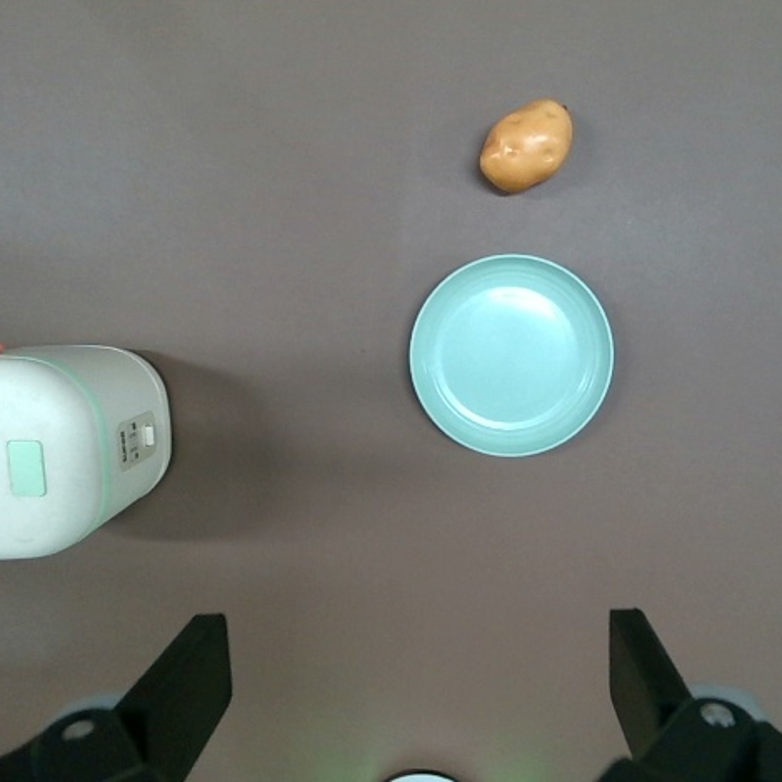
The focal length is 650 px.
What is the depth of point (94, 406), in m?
0.512
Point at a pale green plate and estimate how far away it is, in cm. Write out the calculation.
Position in the image: (512, 347)
Edge pixels: (411, 355), (612, 355)
Apparent size = 612 - 411 = 201 px
Physical size ≈ 19.7 cm
Distance from the camera = focal length · physical size / apparent size = 650 · 19.7 / 201 = 63.7 cm
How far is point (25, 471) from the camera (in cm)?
48.5
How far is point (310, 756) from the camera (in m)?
0.723
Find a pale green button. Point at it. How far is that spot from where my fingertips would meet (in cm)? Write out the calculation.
Where the fingertips would meet: at (425, 604), depth ≈ 15.5 cm
Pale green button: at (22, 452), depth ≈ 48.3 cm
Forward = object depth - fingertip depth = 48.3 - 15.5 = 32.8 cm
Right of the fingertips ≈ -32.7 cm
Down from the fingertips ≈ -0.1 cm
Distance = √(forward² + right² + down²) = √(32.8² + (-32.7)² + (-0.1)²) = 46.3 cm
